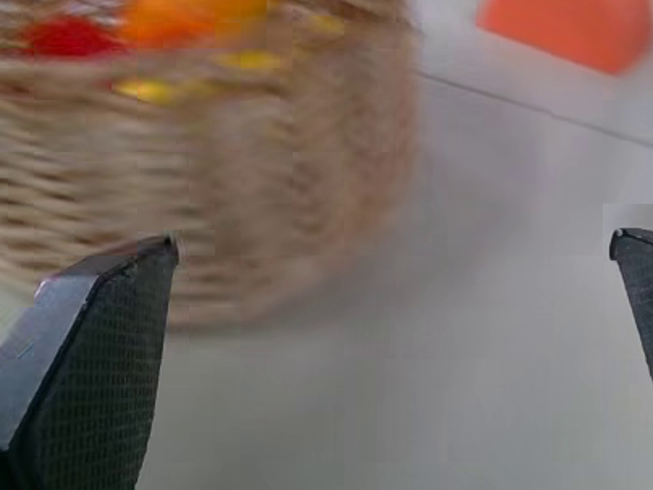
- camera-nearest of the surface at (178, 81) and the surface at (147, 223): the surface at (178, 81)
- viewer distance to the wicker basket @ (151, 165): 16 centimetres
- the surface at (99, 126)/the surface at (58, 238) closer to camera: the surface at (99, 126)
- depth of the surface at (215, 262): 19 centimetres
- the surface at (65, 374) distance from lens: 6 centimetres
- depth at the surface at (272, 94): 16 centimetres
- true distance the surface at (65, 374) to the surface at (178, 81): 10 centimetres
